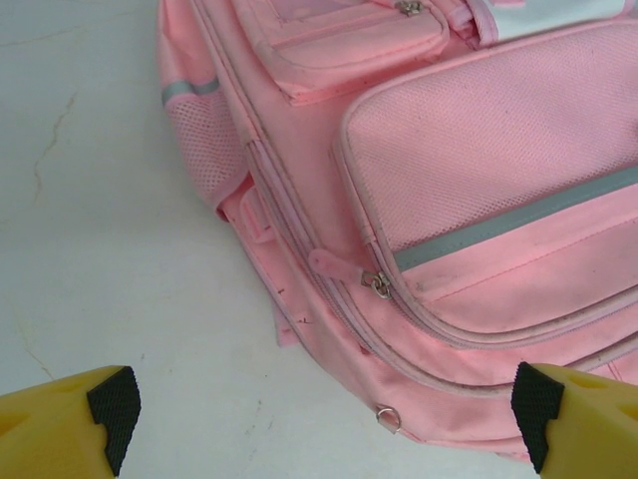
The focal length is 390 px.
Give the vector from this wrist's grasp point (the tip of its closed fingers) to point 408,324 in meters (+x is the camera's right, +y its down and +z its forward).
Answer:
(0.044, 0.009, 0.106)

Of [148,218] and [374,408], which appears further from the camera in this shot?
[148,218]

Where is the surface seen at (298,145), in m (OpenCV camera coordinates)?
(-0.012, -0.052, 0.216)

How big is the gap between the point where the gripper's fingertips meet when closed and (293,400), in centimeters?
20.5

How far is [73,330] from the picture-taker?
0.277 m

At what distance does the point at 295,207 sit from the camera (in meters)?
0.212

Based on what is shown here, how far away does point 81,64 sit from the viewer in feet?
1.071

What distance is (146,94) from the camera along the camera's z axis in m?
0.326

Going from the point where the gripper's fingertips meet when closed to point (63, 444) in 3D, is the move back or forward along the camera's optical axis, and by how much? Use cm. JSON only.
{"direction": "back", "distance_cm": 2.4}

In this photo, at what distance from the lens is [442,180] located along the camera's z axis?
0.681ft

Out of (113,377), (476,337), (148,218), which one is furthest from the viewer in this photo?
(148,218)

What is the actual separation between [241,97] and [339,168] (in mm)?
75

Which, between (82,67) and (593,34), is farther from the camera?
(82,67)

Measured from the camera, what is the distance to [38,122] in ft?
1.020

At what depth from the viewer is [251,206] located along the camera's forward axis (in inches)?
9.00

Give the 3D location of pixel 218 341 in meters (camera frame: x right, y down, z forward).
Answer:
(-0.073, 0.075, 0.285)

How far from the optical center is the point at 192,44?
0.275m

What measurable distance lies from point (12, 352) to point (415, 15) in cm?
34.9

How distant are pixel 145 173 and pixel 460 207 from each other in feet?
0.785

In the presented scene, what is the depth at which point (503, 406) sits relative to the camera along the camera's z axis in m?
0.206

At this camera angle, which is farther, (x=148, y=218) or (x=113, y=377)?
(x=148, y=218)

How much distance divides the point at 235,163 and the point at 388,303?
0.125 metres

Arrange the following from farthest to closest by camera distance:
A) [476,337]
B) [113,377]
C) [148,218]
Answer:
[148,218] > [476,337] > [113,377]

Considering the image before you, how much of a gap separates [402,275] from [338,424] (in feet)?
0.495

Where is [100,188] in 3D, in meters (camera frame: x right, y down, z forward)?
(-0.171, -0.040, 0.303)

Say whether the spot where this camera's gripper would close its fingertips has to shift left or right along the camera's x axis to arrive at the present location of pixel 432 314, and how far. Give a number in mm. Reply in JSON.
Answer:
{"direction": "right", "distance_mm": 52}

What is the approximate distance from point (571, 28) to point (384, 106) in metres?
0.142
